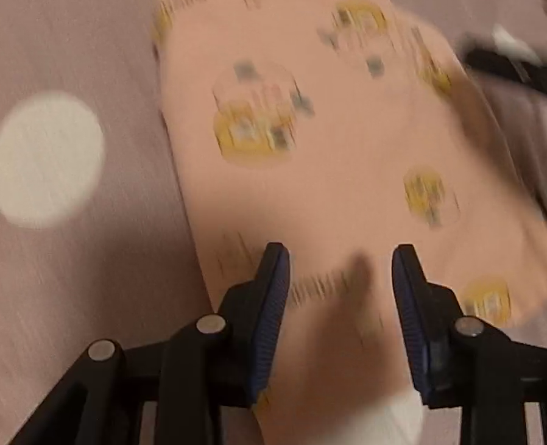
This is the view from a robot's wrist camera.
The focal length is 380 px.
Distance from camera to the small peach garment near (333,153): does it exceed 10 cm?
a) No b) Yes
b
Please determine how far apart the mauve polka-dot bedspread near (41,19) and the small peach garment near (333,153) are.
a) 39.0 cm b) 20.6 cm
b
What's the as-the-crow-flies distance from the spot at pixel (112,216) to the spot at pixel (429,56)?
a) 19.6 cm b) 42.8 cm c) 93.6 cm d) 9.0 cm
a
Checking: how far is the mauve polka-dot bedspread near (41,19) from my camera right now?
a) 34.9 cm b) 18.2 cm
b
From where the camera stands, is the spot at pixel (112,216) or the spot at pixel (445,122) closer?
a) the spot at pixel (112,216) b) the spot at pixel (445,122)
a
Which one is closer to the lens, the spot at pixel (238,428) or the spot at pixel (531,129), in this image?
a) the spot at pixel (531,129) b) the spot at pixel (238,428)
b
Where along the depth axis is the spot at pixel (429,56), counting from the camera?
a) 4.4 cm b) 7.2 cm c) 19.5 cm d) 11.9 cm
c
